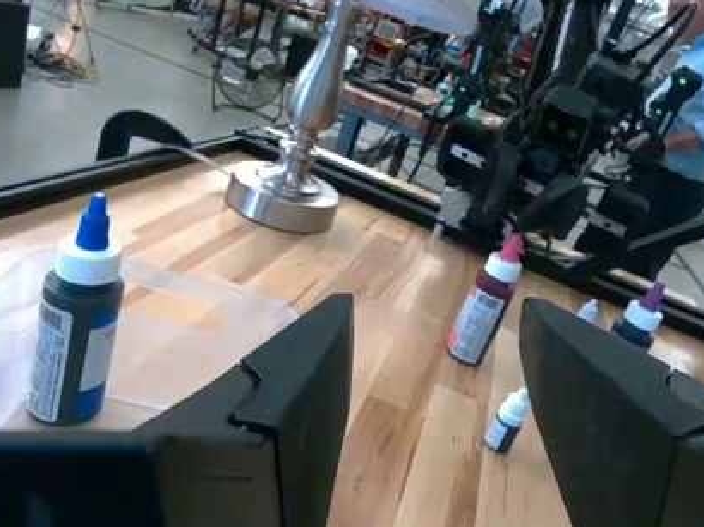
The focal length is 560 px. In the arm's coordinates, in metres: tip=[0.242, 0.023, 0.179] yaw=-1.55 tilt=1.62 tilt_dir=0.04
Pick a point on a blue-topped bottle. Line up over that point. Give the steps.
Blue-topped bottle: at (81, 285)
Going straight down, the gripper lands: below the image
Gap right in the image ≈ -0.133 m
Gap up in the image ≈ 0.142 m
Image right, in the arm's axes = (cos(yaw), sin(yaw)) = (cos(-1.55), sin(-1.55)) = (0.021, -1.000)
Image up, in the arm's axes = (-sin(yaw), cos(yaw)) = (1.000, 0.021)
Move = gap right · image right + gap up · image up = -0.133 · (0.021, -1.000) + 0.142 · (1.000, 0.021) = (0.139, 0.136) m
Target = tip + move = (0.242, 0.023) + (0.139, 0.136) = (0.381, 0.159) m
Length of the move = √(0.139² + 0.136²) = 0.194 m
Lined up before moving (within 0.02 m)? 0.194 ≥ 0.02, so no
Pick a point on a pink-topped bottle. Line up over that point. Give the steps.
Pink-topped bottle: at (486, 302)
Going straight down, the gripper lands: below the image
Gap right in the image ≈ 0.108 m
Gap up in the image ≈ 0.330 m
Image right, in the arm's axes = (cos(yaw), sin(yaw)) = (cos(-1.55), sin(-1.55)) = (0.021, -1.000)
Image up, in the arm's axes = (-sin(yaw), cos(yaw)) = (1.000, 0.021)
Move = gap right · image right + gap up · image up = 0.108 · (0.021, -1.000) + 0.330 · (1.000, 0.021) = (0.332, -0.101) m
Target = tip + move = (0.242, 0.023) + (0.332, -0.101) = (0.574, -0.078) m
Length of the move = √(0.332² + (-0.101)²) = 0.347 m
Lined up before moving (within 0.02 m)? 0.347 ≥ 0.02, so no
